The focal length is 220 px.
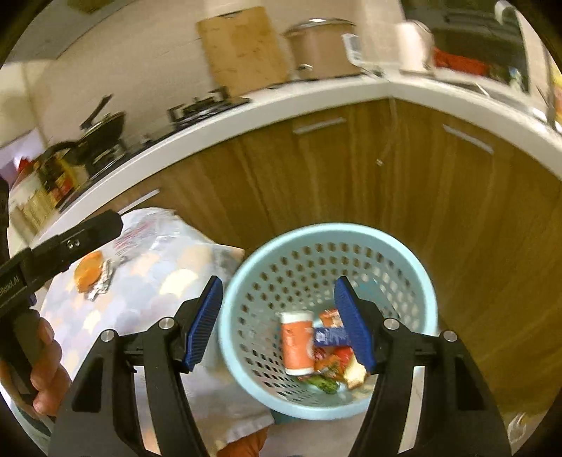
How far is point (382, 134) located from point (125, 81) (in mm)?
1090

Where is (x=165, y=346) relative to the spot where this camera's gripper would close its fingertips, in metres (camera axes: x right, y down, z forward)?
(-0.043, 0.007, -0.067)

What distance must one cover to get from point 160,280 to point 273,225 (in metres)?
0.416

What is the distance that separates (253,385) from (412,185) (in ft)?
2.187

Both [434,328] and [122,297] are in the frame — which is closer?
[434,328]

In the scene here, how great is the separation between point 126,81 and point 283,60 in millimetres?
741

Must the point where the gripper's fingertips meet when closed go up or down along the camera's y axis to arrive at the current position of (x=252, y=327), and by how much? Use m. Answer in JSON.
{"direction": "down", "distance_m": 0.111}

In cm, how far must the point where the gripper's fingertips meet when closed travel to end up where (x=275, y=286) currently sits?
23.2

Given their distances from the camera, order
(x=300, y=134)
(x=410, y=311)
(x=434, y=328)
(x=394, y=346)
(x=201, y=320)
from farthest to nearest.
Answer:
(x=300, y=134)
(x=410, y=311)
(x=434, y=328)
(x=201, y=320)
(x=394, y=346)

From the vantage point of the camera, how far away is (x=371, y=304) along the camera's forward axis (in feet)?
0.293

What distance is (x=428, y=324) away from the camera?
0.574ft

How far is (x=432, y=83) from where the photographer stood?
1.203ft

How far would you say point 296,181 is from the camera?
0.575 metres

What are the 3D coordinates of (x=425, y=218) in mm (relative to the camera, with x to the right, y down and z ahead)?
(458, -33, 572)

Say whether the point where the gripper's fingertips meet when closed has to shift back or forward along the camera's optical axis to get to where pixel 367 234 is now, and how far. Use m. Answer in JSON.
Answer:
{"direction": "forward", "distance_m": 0.166}

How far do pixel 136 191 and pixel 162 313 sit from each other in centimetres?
36.1

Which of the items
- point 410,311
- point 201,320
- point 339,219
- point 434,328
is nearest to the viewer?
point 201,320

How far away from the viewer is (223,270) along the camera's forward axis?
0.990ft

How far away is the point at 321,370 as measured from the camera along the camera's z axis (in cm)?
30.9

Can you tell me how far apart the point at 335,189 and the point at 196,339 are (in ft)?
2.004

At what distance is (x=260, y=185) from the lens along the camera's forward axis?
1.801 feet

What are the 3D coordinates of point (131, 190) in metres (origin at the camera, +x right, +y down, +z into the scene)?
(-0.365, -0.093, 0.432)

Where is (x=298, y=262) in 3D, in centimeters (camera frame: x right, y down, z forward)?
(3.0, 5.6, 35.8)

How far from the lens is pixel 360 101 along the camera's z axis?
464 millimetres

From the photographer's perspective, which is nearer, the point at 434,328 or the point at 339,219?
the point at 434,328

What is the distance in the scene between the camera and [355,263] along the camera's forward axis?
1.119 ft

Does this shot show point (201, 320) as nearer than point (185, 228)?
Yes
